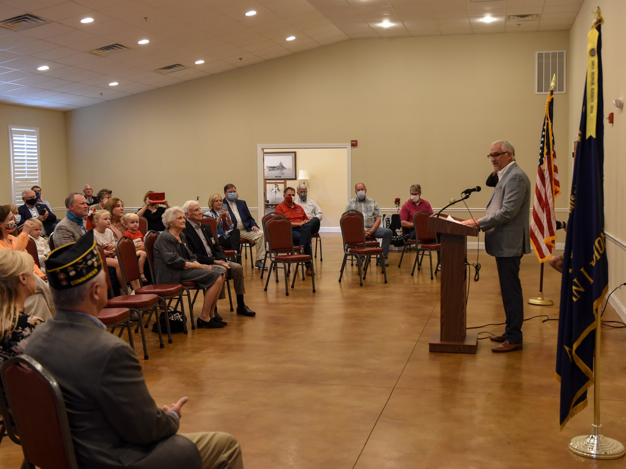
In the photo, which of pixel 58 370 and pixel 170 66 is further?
pixel 170 66

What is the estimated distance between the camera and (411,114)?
11596 mm

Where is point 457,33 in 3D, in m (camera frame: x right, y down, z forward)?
(2.72, -3.78, 11.21)

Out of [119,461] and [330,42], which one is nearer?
[119,461]

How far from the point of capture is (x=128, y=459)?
1.75 m

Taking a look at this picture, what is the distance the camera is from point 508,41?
11.0 meters

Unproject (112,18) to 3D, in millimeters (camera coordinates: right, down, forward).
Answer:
(-2683, -2900, 7994)

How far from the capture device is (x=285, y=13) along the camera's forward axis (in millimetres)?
9487

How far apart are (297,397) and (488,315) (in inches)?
112

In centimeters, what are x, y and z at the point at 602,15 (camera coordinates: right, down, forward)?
(347, -262, 715)

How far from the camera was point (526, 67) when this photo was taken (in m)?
11.0

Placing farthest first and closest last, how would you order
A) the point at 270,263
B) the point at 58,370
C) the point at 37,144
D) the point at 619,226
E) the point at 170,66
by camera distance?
the point at 37,144, the point at 170,66, the point at 270,263, the point at 619,226, the point at 58,370

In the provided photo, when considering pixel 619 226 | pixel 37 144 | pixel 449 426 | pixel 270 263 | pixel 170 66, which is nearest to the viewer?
pixel 449 426

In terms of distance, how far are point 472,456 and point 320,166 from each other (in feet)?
40.9

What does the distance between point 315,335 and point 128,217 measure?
2.50 m

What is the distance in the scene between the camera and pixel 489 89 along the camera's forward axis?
11191 mm

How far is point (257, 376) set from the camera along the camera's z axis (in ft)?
13.8

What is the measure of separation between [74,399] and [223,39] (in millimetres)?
9230

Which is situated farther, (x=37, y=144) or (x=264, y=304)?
(x=37, y=144)

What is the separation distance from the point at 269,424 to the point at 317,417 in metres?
0.28

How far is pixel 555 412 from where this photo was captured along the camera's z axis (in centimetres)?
342

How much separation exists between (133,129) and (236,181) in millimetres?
2767

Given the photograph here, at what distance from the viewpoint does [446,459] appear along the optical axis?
9.45 feet
